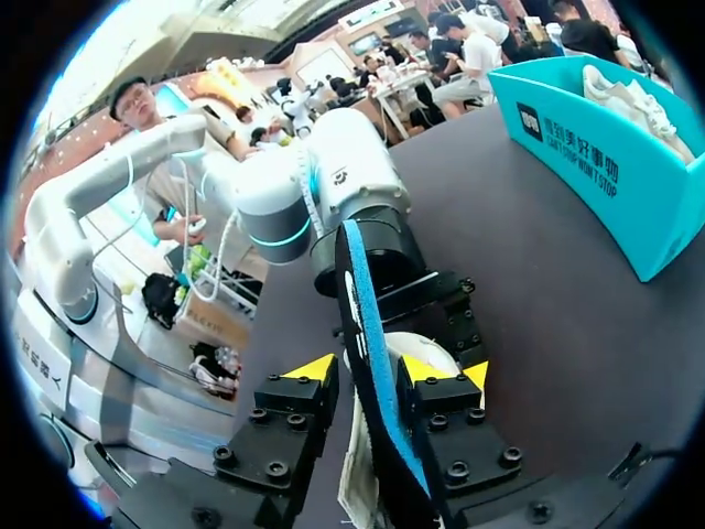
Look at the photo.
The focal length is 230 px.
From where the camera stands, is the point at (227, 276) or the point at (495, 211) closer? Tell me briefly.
The point at (495, 211).

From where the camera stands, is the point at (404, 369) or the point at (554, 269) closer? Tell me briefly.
The point at (404, 369).

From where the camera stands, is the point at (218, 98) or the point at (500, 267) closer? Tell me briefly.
The point at (500, 267).

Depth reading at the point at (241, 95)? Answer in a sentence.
It's roughly 119.9 in from the lens.

